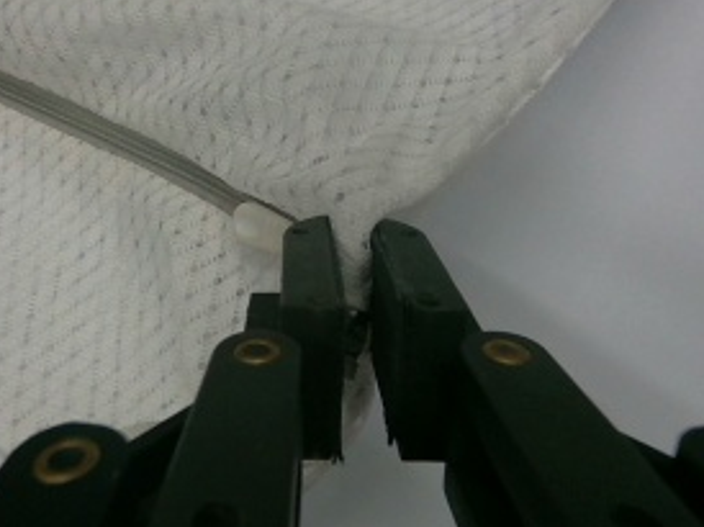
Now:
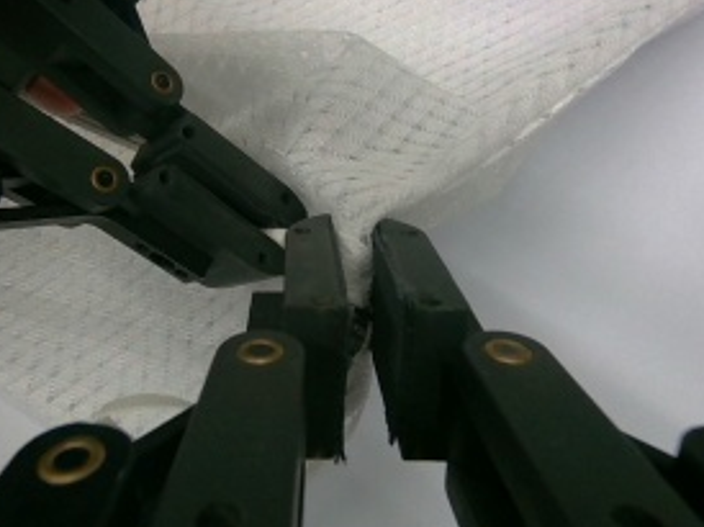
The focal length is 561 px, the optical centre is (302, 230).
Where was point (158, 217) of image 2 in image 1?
moved
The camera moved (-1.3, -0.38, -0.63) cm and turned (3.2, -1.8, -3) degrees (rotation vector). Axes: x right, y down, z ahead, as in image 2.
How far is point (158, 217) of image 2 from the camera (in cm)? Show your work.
Match in image 1: it moved, so can't triangulate
Depth ≈ 10.7 cm
